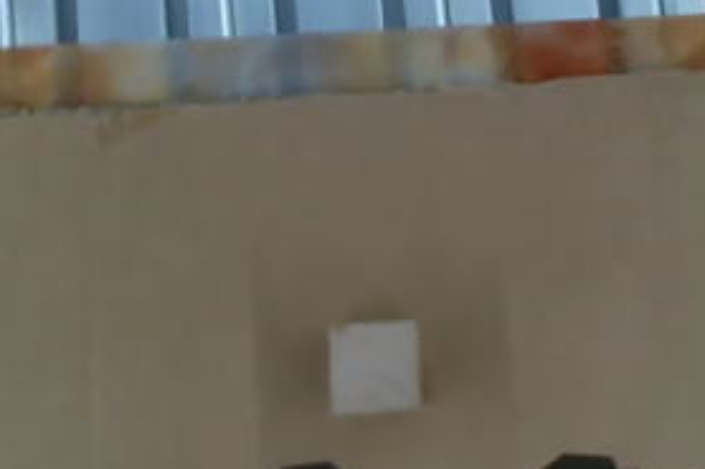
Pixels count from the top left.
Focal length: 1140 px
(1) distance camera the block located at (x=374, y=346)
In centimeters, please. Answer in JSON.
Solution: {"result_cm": 36.7}
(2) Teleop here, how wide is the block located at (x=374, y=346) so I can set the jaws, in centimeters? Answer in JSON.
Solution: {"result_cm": 2.8}
